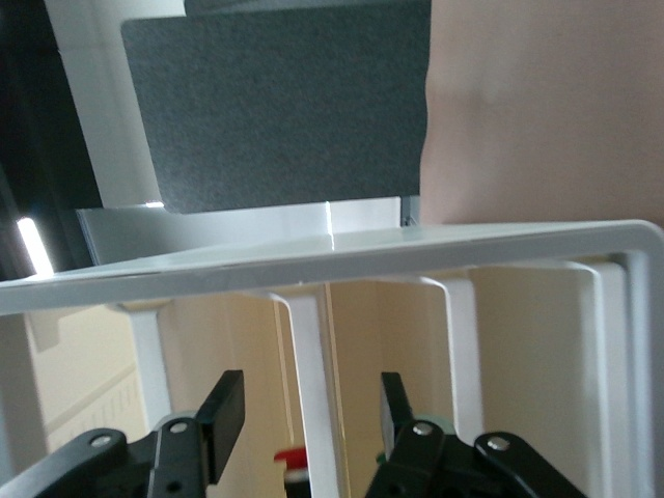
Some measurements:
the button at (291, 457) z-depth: 256 millimeters.
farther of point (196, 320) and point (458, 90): Point (458, 90).
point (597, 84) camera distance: 209 millimeters.
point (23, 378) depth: 175 millimeters.
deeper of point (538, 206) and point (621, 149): Point (538, 206).
